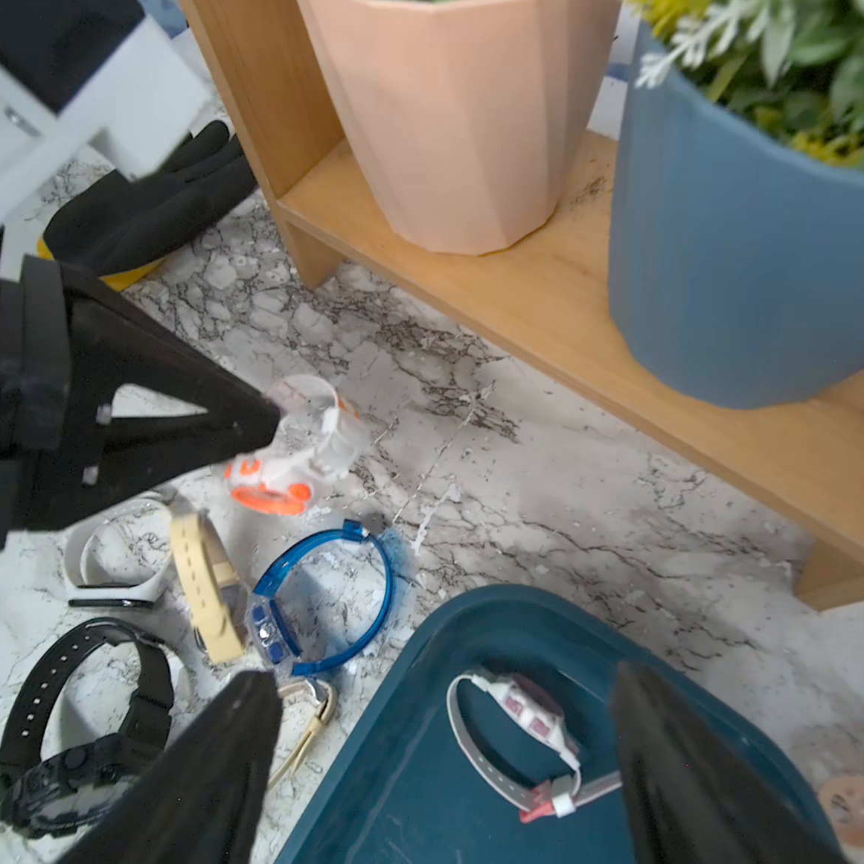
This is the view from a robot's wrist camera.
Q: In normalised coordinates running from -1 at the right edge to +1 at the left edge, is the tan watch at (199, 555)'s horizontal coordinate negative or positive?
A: positive
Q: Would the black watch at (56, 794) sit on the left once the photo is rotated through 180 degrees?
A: no
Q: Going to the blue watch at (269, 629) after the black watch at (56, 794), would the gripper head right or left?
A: right
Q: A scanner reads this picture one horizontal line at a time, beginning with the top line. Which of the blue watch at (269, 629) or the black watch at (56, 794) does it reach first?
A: the blue watch
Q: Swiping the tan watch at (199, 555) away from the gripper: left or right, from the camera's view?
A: left
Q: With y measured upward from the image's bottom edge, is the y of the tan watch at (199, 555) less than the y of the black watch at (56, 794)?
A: no
